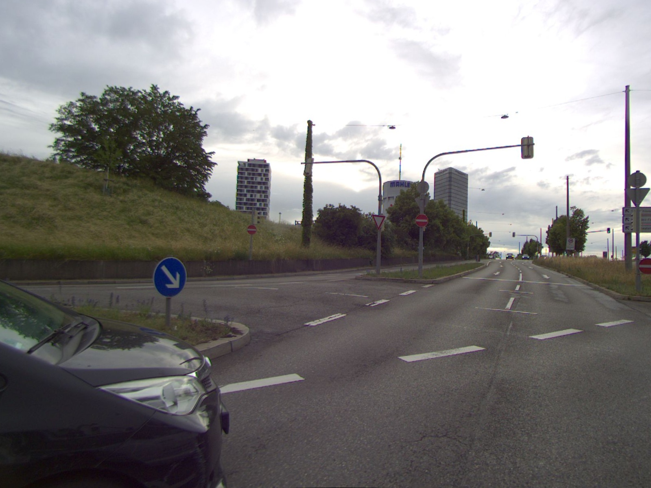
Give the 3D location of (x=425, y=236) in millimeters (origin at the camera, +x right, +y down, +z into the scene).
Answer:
(14596, -1050, 57712)

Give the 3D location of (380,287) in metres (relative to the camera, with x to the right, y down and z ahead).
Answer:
(2.02, 1.52, 14.49)

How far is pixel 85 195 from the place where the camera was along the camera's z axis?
27274mm

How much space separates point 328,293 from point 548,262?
41209mm

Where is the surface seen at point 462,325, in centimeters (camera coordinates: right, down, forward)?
(277, 158, 795)

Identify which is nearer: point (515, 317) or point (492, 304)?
point (515, 317)

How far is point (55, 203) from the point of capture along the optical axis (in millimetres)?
24908

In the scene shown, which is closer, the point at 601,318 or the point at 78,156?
the point at 601,318

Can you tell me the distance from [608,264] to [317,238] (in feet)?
76.8

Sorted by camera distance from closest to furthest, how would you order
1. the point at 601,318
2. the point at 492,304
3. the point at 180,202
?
the point at 601,318, the point at 492,304, the point at 180,202

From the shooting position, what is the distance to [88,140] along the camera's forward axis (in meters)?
40.1

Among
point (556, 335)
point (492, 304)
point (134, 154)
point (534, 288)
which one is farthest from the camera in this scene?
point (134, 154)

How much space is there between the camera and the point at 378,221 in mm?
19926

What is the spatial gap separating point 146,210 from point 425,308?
23.8 m

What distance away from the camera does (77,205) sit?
25.2 metres

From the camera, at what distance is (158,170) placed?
36.7 meters

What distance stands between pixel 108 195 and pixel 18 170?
19.1ft

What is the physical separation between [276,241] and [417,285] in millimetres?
17646

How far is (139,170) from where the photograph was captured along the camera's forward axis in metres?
37.8

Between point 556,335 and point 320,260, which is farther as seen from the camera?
point 320,260

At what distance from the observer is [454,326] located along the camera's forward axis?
7800mm

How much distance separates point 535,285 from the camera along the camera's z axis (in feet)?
57.2

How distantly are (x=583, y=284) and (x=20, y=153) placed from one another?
39397 mm
